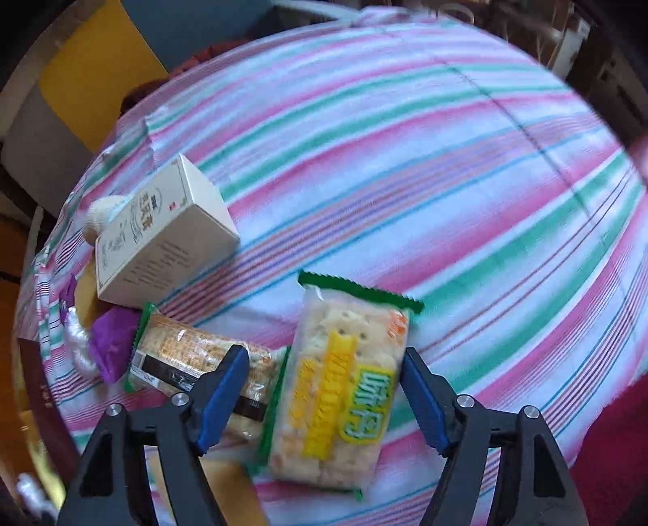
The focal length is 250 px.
The picture puts the green-edged cracker packet seen at <340, 389> at a depth of 9.7 cm.
Relative to the camera, the point at <125, 158> sits at a depth of 21.5 cm.
Depth-wise, of the point at <380, 321> and the striped tablecloth seen at <446, 182>, the nearer is the point at <380, 321>.
The white box seen at <162, 239> has a depth from the camera of 11.7 cm.
Comparing the point at <381, 376> with the point at <504, 419>, the nearer to the camera is the point at <504, 419>.
Measured from the camera, the point at <518, 249> is 12.1 cm away.
The segment joining the white box seen at <162, 239> and the green-edged cracker packet seen at <340, 389> has a length of 12.1 cm.
